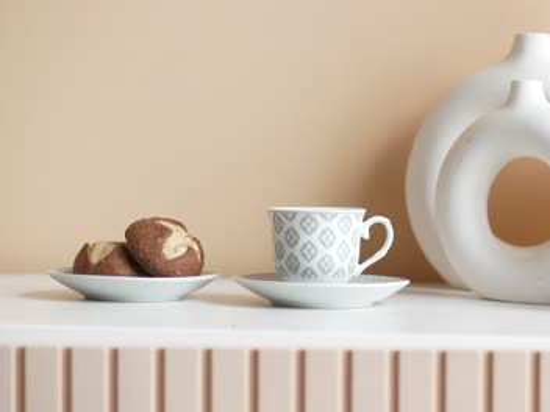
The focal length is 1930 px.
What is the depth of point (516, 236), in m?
1.92
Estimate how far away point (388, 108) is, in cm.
191.7
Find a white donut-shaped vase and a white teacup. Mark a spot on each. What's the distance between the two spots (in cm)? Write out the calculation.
White donut-shaped vase: at (488, 99), depth ≈ 180.9 cm
White teacup: at (322, 242), depth ≈ 161.0 cm
Offset across the image ≈ 19.9 cm
Depth offset = 180.9 − 161.0 = 19.9 cm
Distance = √(offset across the image² + depth offset²) = √(19.9² + 19.9²) = 28.1 cm
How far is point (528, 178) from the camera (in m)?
1.91
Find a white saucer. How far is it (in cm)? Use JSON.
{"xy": [324, 292], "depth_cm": 158.0}
